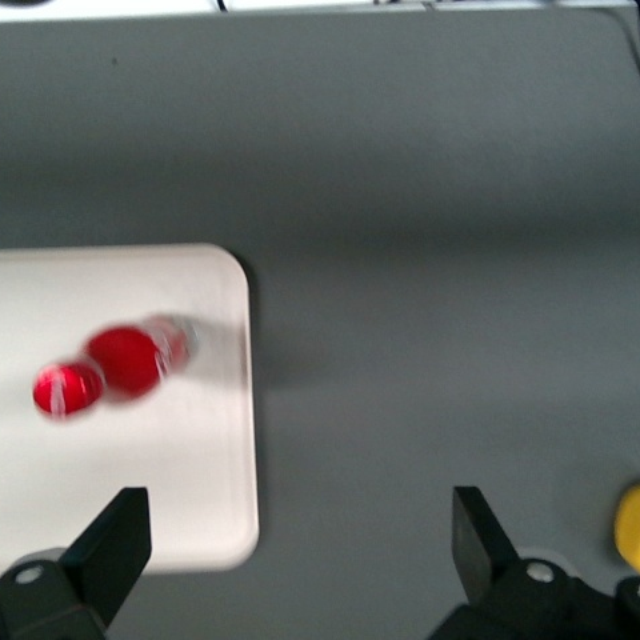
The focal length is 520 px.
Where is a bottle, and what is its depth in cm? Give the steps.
Position in the image: (124, 360)
Edge pixels: (104, 330), (123, 401)
Size in the image = √((123 - 104)² + (401 - 330)²) = 73 px
Actual size ≈ 4.4 cm
Depth = focal length × actual size / size in the image = 520 × 4.4 / 73 = 31.3 cm
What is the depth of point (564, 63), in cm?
42.1
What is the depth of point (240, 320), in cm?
42.3
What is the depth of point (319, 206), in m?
0.419
